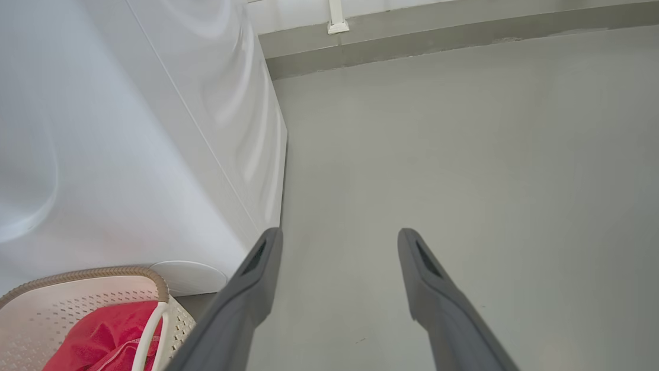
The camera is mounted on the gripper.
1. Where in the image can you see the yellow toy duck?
no yellow toy duck in view
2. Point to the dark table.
not visible
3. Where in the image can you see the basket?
<40, 320>
